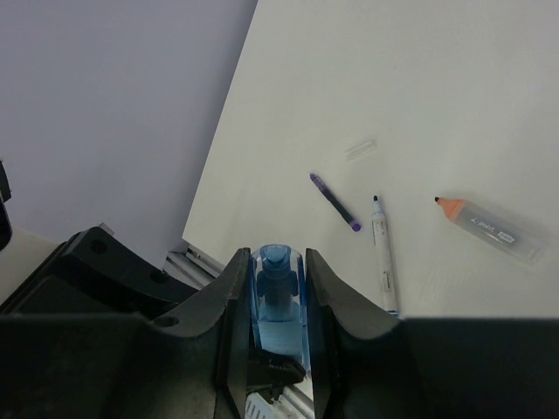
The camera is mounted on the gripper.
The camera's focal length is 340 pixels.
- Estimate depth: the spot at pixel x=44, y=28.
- Around 513 millimetres.
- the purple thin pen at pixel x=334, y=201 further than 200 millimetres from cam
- Yep.
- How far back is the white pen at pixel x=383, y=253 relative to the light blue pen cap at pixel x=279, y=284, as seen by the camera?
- Around 229 millimetres.
